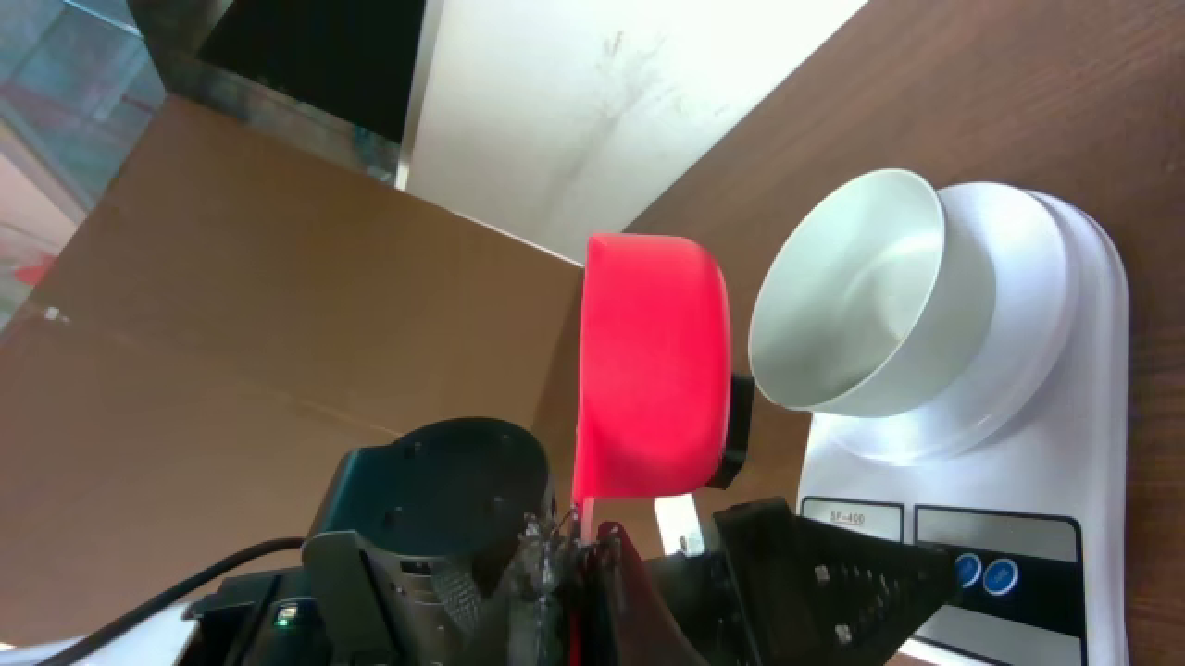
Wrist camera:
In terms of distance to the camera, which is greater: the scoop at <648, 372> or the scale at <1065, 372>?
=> the scale
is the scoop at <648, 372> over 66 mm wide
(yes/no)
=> no
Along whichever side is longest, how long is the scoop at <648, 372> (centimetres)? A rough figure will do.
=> ~5 cm
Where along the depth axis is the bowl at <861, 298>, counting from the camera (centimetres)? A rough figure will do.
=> ~32 cm
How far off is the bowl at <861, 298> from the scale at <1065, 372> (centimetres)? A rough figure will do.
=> ~11 cm
